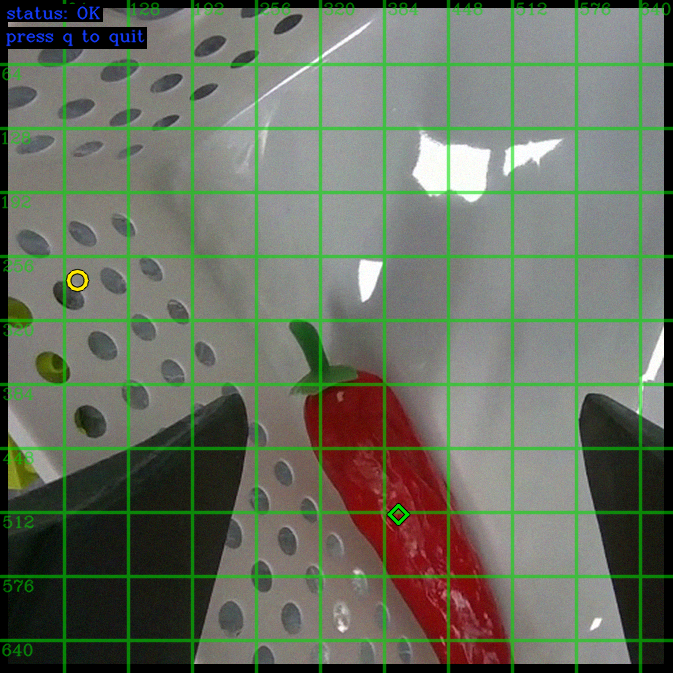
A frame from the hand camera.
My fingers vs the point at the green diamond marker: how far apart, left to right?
Left: 5 mm

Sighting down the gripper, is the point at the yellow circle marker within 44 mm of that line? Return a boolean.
False

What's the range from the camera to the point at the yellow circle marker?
Around 159 mm

